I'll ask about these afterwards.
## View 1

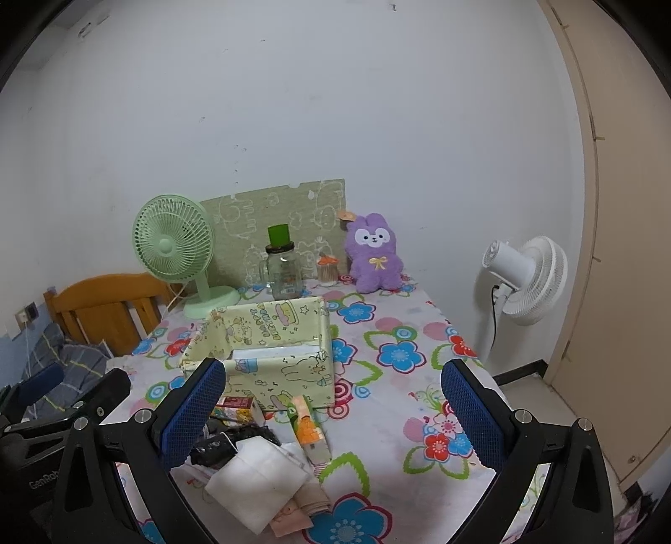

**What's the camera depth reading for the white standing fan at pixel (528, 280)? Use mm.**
596

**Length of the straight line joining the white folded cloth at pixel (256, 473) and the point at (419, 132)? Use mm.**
823

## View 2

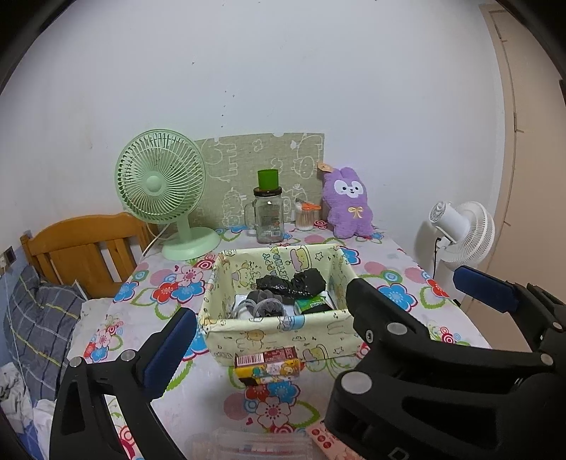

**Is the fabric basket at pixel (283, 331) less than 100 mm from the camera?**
no

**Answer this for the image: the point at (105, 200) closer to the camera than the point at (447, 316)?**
no

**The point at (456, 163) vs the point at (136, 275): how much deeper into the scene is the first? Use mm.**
230

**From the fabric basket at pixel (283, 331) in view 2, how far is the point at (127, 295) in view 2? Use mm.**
376

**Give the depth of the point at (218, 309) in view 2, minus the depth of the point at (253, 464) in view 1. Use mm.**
67

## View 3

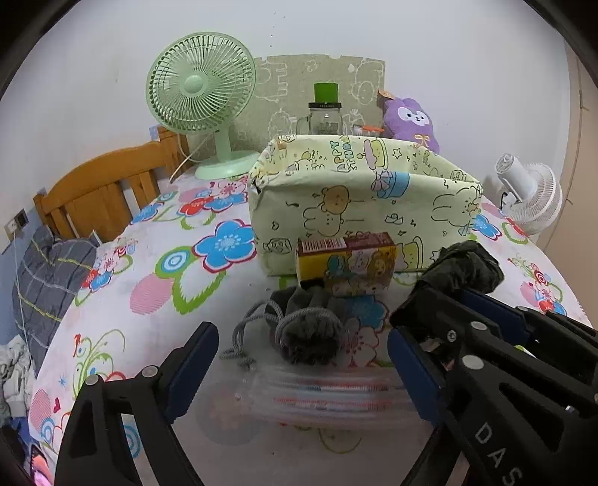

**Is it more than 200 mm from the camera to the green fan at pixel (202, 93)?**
yes

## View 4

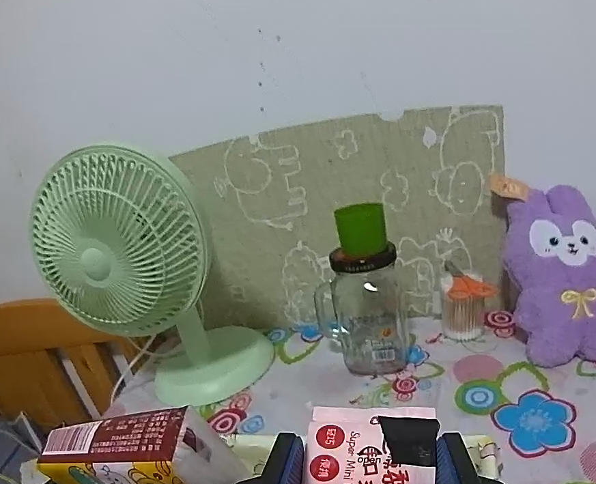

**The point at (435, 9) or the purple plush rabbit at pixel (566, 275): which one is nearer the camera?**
purple plush rabbit at pixel (566, 275)

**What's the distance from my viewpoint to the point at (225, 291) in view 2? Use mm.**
312

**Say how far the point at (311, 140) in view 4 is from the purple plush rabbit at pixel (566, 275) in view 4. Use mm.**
349

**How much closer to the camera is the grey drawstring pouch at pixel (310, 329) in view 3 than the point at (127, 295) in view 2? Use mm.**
254

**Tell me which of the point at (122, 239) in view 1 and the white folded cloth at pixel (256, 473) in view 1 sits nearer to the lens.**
white folded cloth at pixel (256, 473) in view 1

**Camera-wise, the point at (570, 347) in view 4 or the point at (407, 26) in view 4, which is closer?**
point at (570, 347) in view 4

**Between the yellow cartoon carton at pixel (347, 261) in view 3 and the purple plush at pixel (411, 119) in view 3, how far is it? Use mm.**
500

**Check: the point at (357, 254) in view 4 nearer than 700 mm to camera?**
yes

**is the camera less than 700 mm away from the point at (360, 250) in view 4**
yes

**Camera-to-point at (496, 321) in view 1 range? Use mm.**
695

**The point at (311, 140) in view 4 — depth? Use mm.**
539

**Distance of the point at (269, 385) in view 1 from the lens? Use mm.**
295

